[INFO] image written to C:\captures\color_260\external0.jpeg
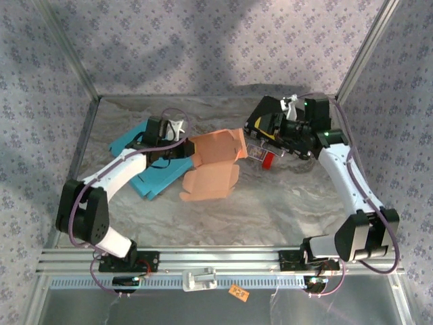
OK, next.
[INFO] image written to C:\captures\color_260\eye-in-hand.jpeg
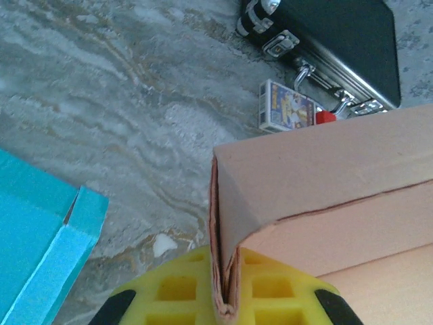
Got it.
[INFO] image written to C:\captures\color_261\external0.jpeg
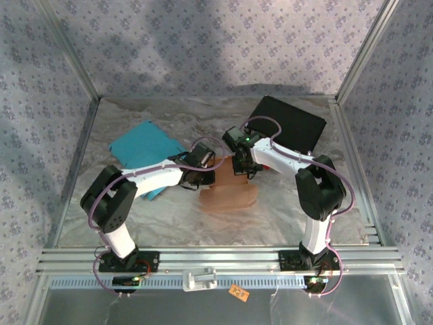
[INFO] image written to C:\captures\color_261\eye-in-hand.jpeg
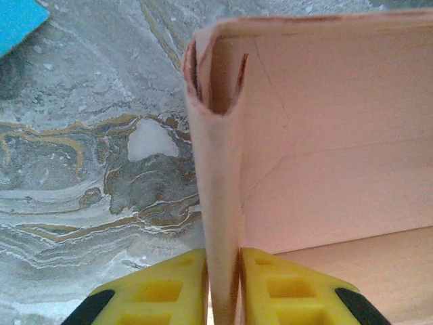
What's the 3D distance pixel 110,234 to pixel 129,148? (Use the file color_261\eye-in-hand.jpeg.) 38 mm
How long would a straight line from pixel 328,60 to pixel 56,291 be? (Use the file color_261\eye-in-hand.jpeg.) 142 mm
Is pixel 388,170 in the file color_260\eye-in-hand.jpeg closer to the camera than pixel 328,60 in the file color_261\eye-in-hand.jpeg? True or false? true
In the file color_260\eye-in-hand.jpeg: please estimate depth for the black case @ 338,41 342 mm
